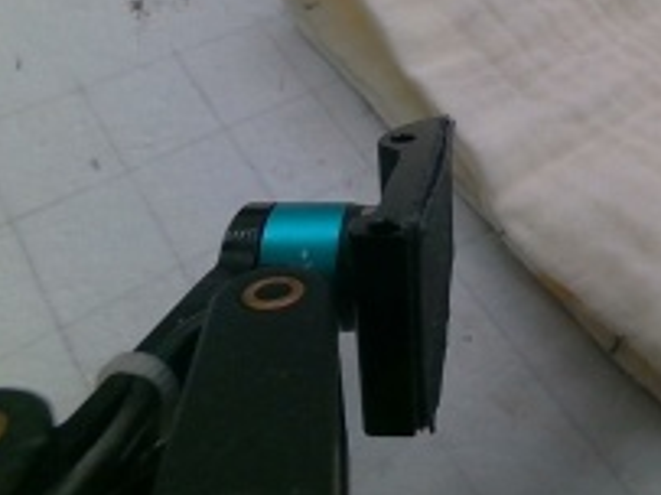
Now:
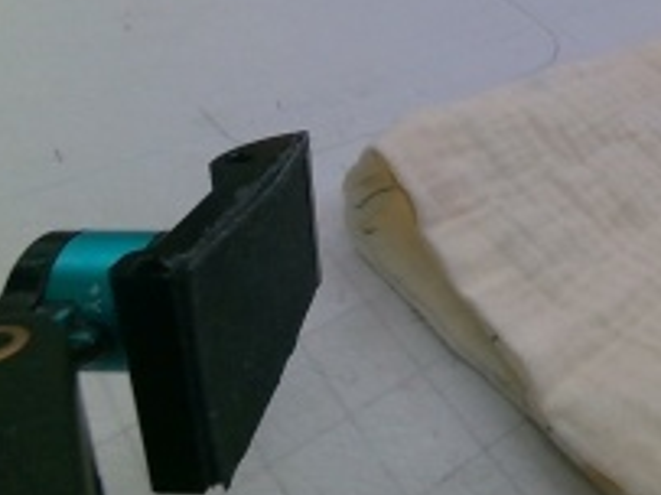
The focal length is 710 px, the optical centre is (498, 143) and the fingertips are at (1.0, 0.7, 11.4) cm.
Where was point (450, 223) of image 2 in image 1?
out of view
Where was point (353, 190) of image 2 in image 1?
out of view
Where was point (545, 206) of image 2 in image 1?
out of view
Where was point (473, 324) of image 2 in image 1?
[421, 109]
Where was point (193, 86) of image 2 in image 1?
out of view
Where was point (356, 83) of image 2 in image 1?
out of view
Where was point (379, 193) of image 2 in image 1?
out of view
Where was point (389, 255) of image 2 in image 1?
[332, 35]
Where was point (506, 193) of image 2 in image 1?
out of view
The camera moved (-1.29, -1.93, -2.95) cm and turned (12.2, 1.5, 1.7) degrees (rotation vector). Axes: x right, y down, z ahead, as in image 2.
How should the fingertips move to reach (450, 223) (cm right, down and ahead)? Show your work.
Match in image 1: out of view, so can't triangulate
Estimated depth ~ 17.9 cm
Right of the camera = (x - centre x) * depth / focal length = (450 - 498) * 17.9 / 710 = -1.2 cm
Down from the camera = (y - centre y) * depth / focal length = (223 - 143) * 17.9 / 710 = 2.0 cm
From the fingertips = (right, down, depth) - fingertips = (-1.2, 2.0, 17.9) - (1.0, 0.7, 11.4) = (-2.2, 1.3, 6.5) cm
Between the fingers? no
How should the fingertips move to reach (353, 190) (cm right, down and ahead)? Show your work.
Match in image 1: out of view, so can't triangulate
Estimated depth ~ 18.3 cm
Right of the camera = (x - centre x) * depth / focal length = (353 - 498) * 18.3 / 710 = -3.7 cm
Down from the camera = (y - centre y) * depth / focal length = (190 - 143) * 18.3 / 710 = 1.2 cm
From the fingertips = (right, down, depth) - fingertips = (-3.7, 1.2, 18.3) - (1.0, 0.7, 11.4) = (-4.7, 0.5, 6.9) cm
Between the fingers? no
